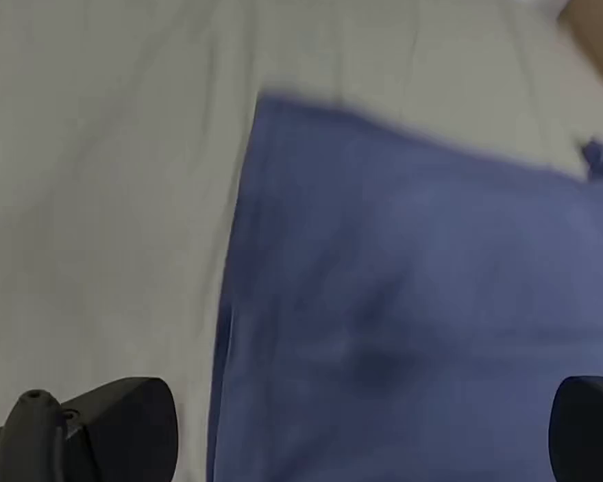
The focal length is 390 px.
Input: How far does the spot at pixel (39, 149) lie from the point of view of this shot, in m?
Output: 0.282 meters
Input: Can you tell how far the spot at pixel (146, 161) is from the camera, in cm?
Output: 30.1 centimeters
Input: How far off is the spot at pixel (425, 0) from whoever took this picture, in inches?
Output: 23.3 inches
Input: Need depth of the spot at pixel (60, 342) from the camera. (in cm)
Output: 22.3 centimeters
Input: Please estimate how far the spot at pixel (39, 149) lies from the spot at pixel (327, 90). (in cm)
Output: 28.7 centimeters
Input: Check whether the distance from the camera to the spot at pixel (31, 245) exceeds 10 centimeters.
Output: yes
